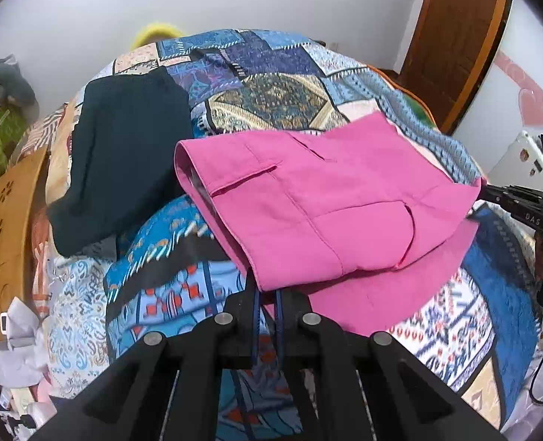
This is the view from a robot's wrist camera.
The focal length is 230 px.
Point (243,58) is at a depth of 488 mm.
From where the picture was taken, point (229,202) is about 140 mm away.
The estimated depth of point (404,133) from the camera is 351 mm.
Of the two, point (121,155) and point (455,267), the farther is point (121,155).
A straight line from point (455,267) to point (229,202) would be 187 mm long.
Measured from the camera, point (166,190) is 240 mm away.
